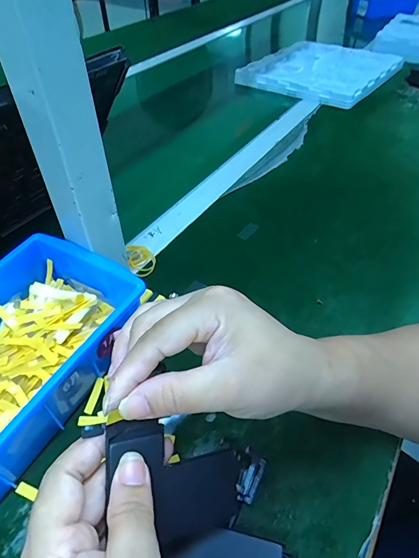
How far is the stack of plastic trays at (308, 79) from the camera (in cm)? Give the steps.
Opposite edges: (234, 81), (403, 59)
True size: about 38.7 cm
Size in pixels = sqrt((403 - 234)^2 + (81 - 59)^2) = 170 px
Focal length: about 360 px
Distance = focal length * true size / size in pixels = 360 * 38.7 / 170 = 82.0 cm
